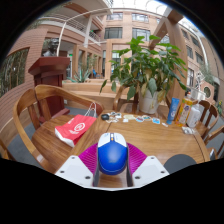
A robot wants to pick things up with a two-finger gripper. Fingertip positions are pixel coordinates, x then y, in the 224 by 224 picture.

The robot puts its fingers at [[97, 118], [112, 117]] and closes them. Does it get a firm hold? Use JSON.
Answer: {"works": true}

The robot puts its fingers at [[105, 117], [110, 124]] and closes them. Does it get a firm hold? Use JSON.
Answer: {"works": false, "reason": "finger_hits_object"}

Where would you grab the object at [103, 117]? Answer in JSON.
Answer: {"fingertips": [[99, 117], [111, 118]]}

